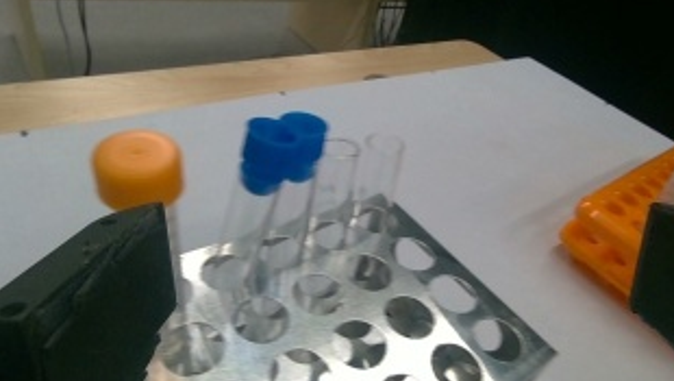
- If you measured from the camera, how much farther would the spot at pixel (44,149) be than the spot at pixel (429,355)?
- 6.1 inches.
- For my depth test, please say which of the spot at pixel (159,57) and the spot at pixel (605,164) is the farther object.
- The spot at pixel (159,57).
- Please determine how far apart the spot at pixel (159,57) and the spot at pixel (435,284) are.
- 75.4 inches.
